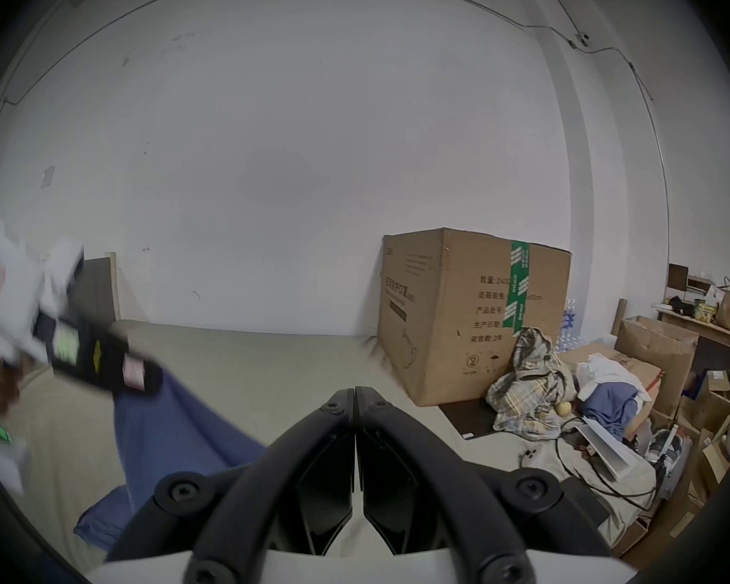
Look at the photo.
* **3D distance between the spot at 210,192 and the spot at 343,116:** 74.8 cm
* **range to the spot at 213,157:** 92.9 cm
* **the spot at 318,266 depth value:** 112.4 cm
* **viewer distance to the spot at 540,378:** 52.2 cm
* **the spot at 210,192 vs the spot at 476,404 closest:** The spot at 476,404
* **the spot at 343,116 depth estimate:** 99.7 cm
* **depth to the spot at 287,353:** 92.1 cm
